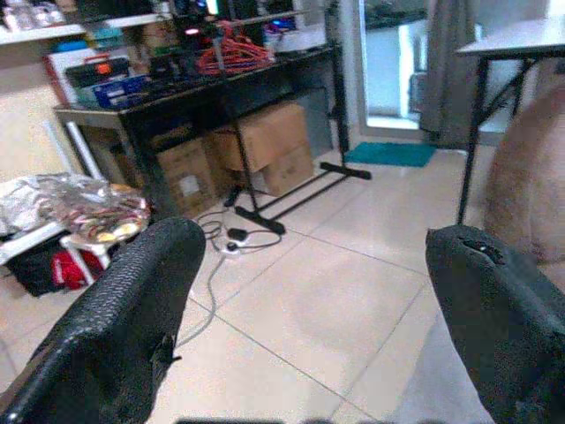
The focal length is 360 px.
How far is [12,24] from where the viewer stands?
144.5 cm

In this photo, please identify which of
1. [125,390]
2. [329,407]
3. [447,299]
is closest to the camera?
[125,390]

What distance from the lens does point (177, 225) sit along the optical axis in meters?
0.091

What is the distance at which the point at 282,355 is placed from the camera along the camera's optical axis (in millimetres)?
1080

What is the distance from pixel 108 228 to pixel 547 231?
1.342 meters

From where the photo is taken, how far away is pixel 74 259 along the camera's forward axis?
1464mm

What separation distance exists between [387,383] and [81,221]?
1159 millimetres

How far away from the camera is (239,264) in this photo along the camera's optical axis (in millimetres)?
1498

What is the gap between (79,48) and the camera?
5.137 feet

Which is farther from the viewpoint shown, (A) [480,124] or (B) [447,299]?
(A) [480,124]

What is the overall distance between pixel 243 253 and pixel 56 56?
3.790 feet

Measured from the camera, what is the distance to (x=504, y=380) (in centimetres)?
7.0

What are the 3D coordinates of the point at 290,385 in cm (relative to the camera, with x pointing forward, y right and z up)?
(99.6, 0.9, -47.9)

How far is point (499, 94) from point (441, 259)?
125.7cm

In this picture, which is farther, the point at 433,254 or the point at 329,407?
the point at 329,407

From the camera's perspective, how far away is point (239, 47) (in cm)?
139.9

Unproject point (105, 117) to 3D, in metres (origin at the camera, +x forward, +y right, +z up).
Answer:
(1.307, -0.665, 0.349)

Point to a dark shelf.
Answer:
(221, 79)
